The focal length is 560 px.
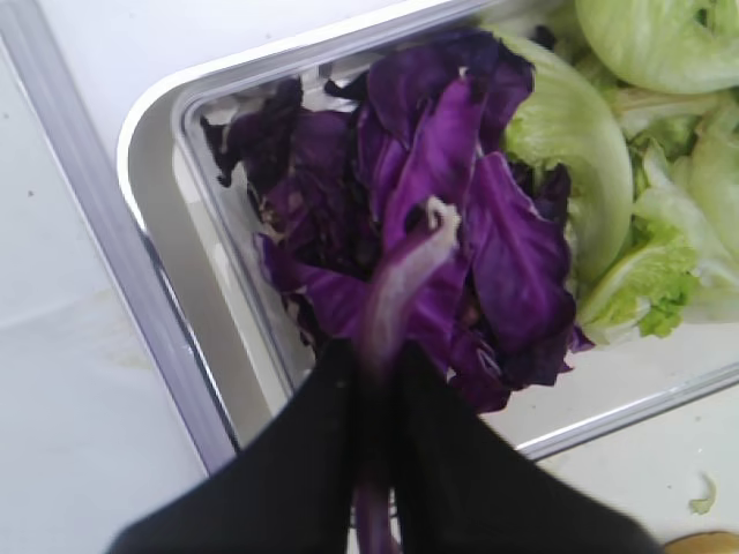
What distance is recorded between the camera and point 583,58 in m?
0.18

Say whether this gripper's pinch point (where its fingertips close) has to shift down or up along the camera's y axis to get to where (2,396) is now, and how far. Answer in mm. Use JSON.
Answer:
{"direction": "down", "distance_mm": 22}

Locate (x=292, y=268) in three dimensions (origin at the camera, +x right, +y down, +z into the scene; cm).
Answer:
(-2.4, 0.5, 17.2)

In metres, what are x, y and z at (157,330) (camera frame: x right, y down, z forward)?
(-0.075, 0.028, 0.199)

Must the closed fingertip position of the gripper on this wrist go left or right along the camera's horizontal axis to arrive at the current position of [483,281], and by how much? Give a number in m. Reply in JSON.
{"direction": "right", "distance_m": 0.034}

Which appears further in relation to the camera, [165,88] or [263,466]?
[165,88]

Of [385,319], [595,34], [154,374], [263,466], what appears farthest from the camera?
[154,374]

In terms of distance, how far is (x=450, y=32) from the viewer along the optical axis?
6.41 inches

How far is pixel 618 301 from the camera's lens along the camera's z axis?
0.19 meters

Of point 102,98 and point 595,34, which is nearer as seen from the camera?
point 595,34

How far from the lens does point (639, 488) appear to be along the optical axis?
245 millimetres

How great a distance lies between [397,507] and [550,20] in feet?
0.50

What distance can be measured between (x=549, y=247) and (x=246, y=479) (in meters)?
0.13

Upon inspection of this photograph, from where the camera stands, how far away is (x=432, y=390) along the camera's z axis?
0.305 feet

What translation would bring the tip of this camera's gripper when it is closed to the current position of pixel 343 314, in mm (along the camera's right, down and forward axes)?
(-10, -7, 59)

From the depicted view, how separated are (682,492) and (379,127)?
0.21 meters

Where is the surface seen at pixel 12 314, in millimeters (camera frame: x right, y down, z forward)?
(-120, 21, 191)

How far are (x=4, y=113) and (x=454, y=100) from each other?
138 mm

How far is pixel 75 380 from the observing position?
0.20 m

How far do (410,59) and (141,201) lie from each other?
0.290 ft

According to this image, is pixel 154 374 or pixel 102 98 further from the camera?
pixel 154 374

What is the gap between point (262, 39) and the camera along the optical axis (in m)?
0.18

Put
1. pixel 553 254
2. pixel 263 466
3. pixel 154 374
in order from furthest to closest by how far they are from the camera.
pixel 154 374 > pixel 553 254 > pixel 263 466

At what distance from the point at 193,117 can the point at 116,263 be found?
75 millimetres

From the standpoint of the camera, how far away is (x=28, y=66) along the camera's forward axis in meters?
0.17

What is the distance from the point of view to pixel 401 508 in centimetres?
10.0

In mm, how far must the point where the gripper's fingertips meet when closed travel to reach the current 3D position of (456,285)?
62
